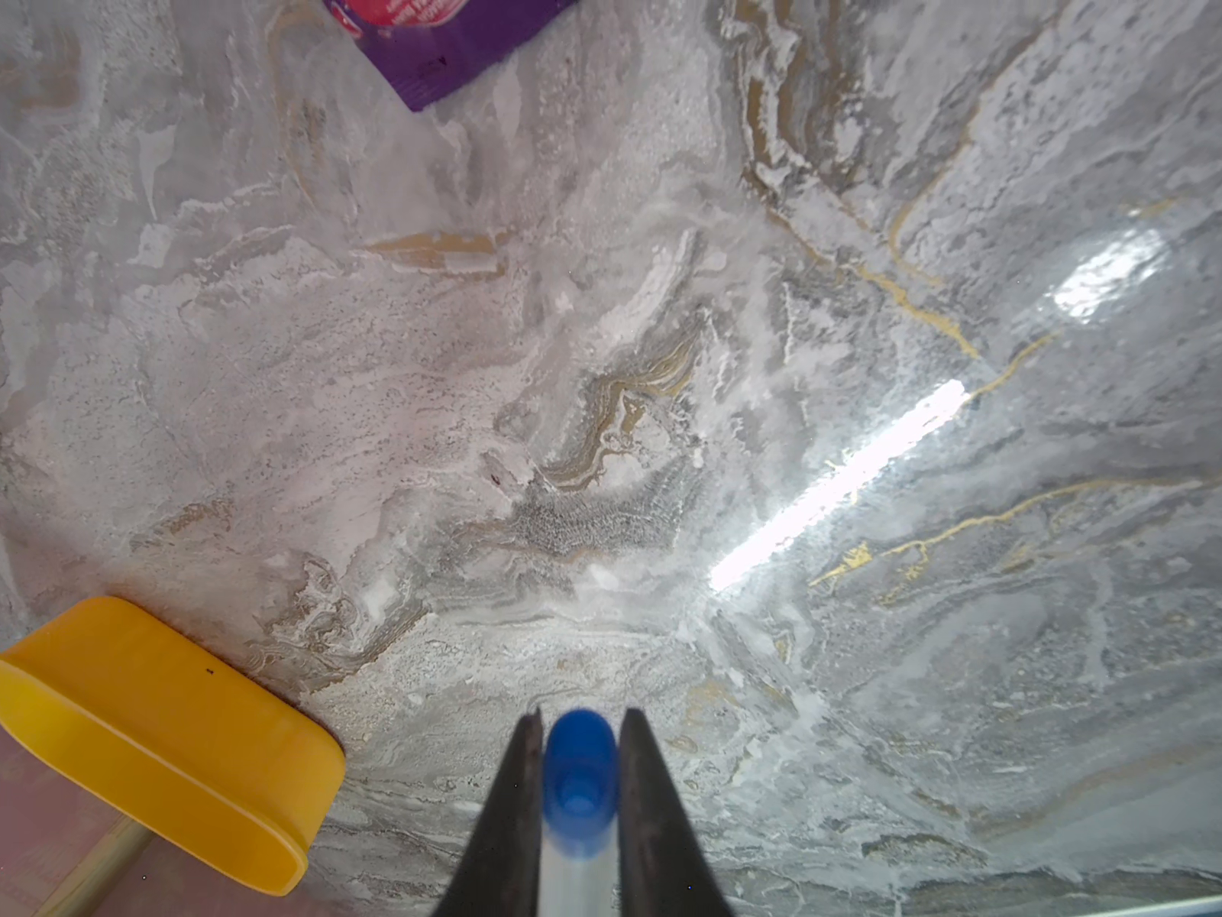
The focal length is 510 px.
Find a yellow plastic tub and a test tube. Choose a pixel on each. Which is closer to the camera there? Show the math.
Yellow plastic tub: pixel (127, 708), depth ≈ 31.9 cm
Test tube: pixel (581, 756), depth ≈ 9.1 cm
Depths: 9.1 < 31.9
Closer: test tube
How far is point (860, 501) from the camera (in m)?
0.18
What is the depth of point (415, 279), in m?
0.18
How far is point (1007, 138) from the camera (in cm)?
12.1
